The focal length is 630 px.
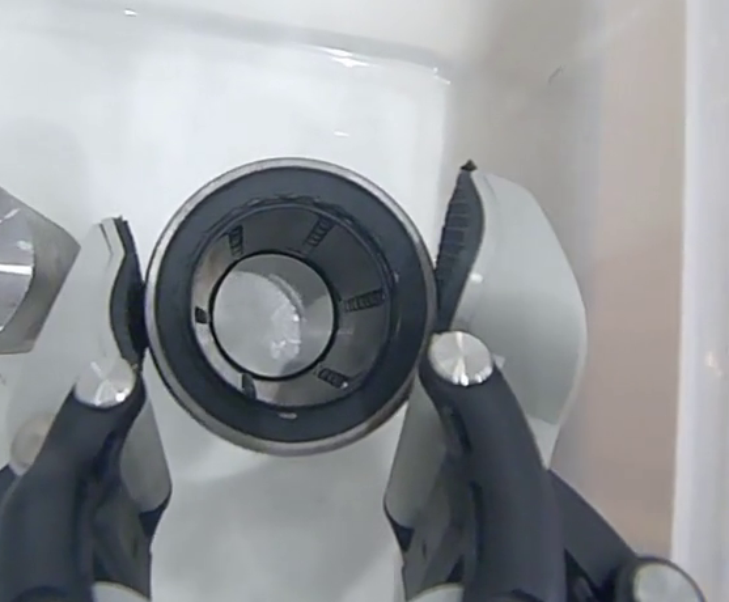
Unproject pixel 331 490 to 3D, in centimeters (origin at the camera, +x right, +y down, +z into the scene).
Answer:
(-1.0, 5.2, 18.0)

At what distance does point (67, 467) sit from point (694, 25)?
11.1 centimetres

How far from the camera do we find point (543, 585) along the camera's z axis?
0.226 ft

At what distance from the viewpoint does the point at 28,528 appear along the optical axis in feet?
0.23

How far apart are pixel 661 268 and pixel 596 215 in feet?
0.07

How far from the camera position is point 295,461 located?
17.8 centimetres

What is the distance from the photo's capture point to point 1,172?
0.17m

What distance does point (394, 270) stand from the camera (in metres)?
0.11

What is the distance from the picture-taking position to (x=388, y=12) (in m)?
0.17

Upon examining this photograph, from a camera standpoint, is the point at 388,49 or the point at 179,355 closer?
the point at 179,355

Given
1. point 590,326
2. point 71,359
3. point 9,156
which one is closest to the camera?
point 71,359

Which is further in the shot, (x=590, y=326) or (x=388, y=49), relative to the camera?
(x=388, y=49)

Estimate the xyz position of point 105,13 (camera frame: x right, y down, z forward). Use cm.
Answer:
(-7.8, -8.5, 17.2)

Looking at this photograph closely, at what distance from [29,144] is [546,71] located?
141 millimetres

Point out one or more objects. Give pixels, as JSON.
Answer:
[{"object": "metal core", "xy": [291, 314]}]

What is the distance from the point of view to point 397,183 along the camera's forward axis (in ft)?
0.61

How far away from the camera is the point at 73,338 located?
9.5 cm

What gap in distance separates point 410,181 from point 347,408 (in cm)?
9.9
